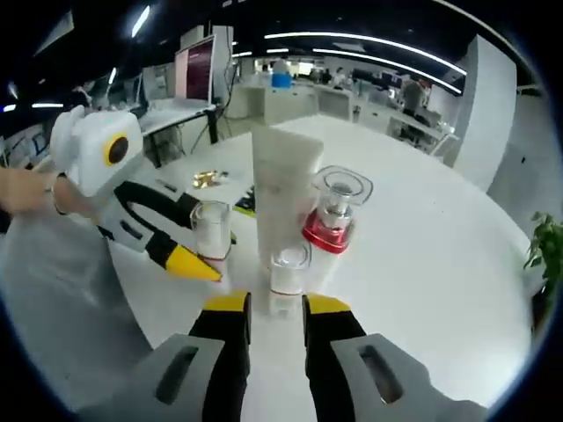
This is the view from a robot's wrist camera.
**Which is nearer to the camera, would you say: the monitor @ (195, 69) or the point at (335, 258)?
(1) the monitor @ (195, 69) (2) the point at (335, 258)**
(2) the point at (335, 258)

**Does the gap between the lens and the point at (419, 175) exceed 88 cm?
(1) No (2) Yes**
(1) No

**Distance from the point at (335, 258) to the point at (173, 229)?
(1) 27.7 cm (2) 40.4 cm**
(1) 27.7 cm

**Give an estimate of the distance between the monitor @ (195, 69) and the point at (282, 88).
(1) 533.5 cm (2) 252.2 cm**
(2) 252.2 cm

